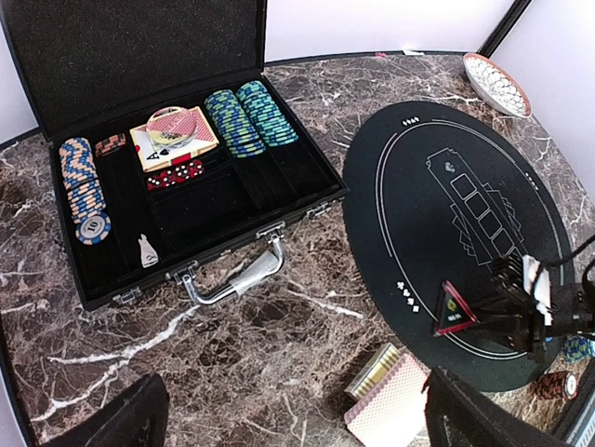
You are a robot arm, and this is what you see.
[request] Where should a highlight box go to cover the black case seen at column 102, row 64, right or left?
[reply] left
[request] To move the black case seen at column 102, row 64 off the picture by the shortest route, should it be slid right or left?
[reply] left
